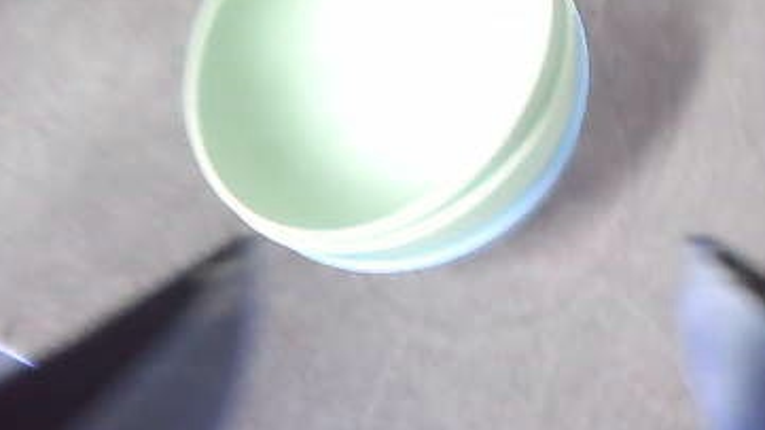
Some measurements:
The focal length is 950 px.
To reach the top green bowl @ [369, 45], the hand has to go left.
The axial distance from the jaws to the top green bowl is 197mm.
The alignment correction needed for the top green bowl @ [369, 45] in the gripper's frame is 36mm to the left and 38mm down.
